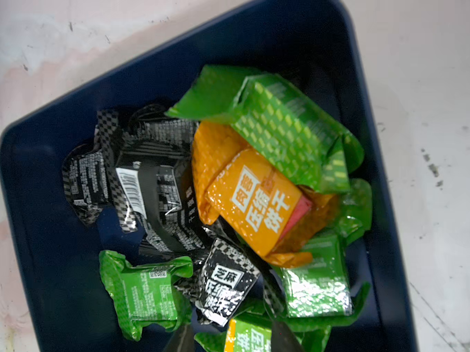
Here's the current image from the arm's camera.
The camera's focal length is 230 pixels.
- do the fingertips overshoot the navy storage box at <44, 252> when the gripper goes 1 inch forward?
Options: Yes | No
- No
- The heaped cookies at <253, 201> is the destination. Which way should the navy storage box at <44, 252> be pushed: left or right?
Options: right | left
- right
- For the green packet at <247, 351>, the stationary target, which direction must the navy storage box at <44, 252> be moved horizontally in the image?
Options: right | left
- right
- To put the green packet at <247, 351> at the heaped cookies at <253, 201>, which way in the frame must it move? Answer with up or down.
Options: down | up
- up
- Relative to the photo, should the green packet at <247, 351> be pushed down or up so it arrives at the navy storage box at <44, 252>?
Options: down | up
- up
